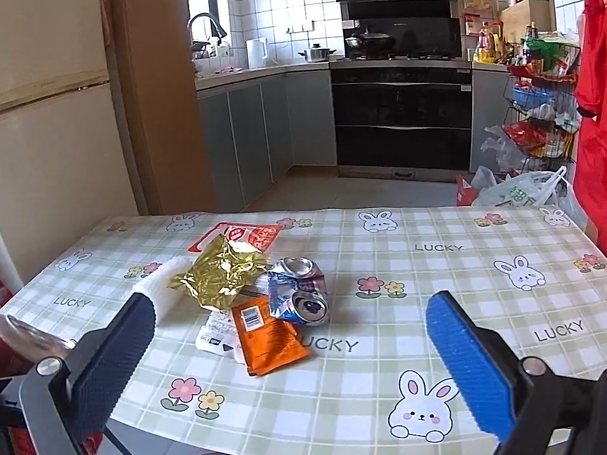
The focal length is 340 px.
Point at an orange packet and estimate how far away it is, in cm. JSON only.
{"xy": [270, 338], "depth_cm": 40.8}
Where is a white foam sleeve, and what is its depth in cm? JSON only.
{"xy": [153, 283], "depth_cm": 46.4}
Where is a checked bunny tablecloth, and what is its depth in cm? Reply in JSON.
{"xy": [484, 290], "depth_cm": 45.3}
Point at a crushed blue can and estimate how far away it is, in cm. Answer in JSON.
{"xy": [299, 292], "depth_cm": 44.5}
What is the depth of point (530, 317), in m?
0.38
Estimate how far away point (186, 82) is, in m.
1.12
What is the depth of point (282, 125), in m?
2.19
